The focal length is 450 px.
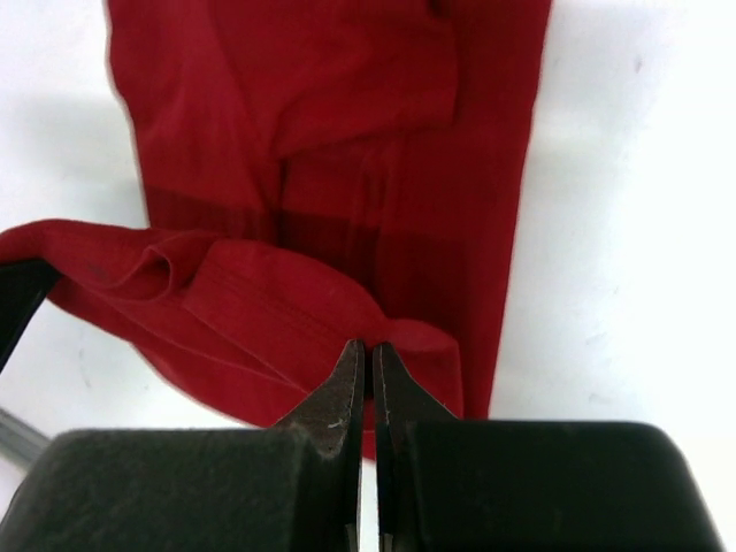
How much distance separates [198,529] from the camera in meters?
0.029

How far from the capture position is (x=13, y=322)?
0.719ft

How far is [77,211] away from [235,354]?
10.16 inches

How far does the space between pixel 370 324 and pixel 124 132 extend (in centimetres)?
26.0

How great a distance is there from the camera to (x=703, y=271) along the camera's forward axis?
18.7 centimetres

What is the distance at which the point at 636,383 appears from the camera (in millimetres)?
209

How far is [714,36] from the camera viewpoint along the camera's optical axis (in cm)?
16.8

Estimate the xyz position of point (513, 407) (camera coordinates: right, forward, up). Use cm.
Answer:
(7.5, 24.1, -7.0)

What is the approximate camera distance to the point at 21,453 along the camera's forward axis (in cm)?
58.1

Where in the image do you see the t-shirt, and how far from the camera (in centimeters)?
(345,115), 22.3 centimeters

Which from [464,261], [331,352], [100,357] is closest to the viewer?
[331,352]

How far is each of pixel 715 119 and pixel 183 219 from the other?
29.1 centimetres

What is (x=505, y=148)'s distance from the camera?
20.0cm

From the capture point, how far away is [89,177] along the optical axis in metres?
0.353

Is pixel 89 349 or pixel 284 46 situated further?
pixel 89 349

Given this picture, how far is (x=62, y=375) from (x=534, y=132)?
0.507m

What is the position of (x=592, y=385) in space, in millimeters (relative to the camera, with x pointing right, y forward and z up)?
(107, 219, -53)

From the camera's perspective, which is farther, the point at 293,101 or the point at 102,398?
the point at 102,398
